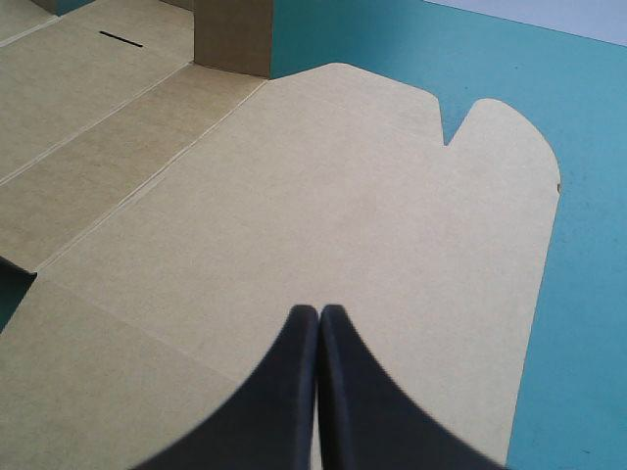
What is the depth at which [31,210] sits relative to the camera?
33.6 cm

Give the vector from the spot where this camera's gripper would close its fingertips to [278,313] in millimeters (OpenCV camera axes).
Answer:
(-22, 30, 175)

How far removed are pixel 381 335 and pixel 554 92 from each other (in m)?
0.381

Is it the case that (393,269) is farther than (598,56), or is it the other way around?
(598,56)

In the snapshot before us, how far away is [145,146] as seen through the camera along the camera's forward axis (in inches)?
15.63

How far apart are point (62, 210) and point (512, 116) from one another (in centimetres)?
41.5

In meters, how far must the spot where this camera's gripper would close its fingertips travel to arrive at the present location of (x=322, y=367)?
0.026

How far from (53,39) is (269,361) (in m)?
0.530

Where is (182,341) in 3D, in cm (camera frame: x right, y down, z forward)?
(-7.4, 7.4, 27.8)

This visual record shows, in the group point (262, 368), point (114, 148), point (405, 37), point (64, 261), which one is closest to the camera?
point (262, 368)

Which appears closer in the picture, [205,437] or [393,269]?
[205,437]

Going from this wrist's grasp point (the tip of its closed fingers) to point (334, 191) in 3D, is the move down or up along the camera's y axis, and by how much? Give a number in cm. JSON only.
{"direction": "up", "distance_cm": 4.9}

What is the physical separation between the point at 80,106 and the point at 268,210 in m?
0.204

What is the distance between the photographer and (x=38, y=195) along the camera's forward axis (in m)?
0.347

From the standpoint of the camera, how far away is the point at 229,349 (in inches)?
10.92

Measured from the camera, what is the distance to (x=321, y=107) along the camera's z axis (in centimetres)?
46.5

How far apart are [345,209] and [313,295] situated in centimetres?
8.5

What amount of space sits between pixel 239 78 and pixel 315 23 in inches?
6.47

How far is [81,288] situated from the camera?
296 millimetres

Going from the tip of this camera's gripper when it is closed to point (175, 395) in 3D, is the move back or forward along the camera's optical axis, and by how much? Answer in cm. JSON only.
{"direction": "forward", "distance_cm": 13.4}

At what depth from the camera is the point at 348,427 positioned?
0.070 metres

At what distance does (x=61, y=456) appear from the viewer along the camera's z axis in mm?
230

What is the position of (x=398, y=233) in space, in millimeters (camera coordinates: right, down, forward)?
(63, 16, 356)

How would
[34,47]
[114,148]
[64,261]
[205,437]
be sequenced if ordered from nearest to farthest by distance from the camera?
[205,437]
[64,261]
[114,148]
[34,47]

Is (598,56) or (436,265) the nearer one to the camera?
(436,265)

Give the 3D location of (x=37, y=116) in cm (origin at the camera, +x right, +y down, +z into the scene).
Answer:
(-23.1, -8.1, 41.1)

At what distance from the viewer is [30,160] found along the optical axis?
1.221ft
